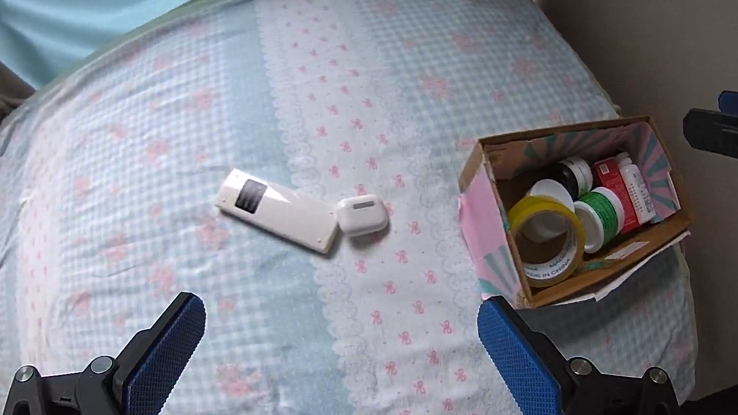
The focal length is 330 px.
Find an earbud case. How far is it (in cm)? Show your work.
Location: (362, 215)
Endpoints: (337, 220), (386, 210)
Size in pixels = √((386 − 337)² + (220 − 210)²) = 50 px
Actual size ≈ 5.8 cm
Distance = focal length × actual size ÷ size in pixels = 330 × 5.8 ÷ 50 = 38.3 cm
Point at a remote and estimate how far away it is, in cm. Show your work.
Location: (278, 218)
Endpoints: (270, 231), (287, 188)
Size in pixels = √((287 − 270)² + (231 − 188)²) = 46 px
Actual size ≈ 5.5 cm
Distance = focal length × actual size ÷ size in pixels = 330 × 5.5 ÷ 46 = 39.5 cm
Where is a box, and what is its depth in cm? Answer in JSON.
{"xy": [488, 220], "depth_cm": 30.1}
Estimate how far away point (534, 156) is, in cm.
34.1
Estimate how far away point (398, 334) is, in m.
0.336
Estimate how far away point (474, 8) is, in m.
0.502
